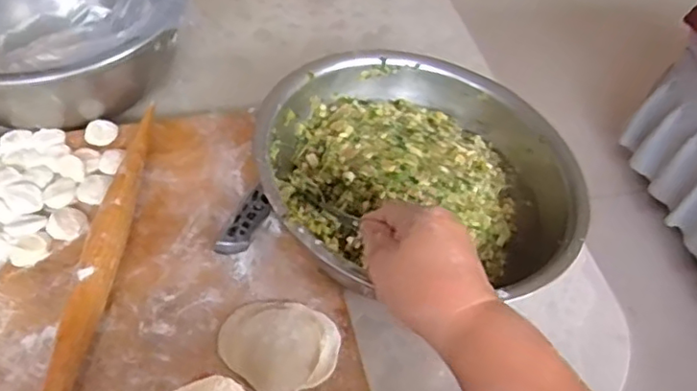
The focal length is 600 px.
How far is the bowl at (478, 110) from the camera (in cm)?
53.4
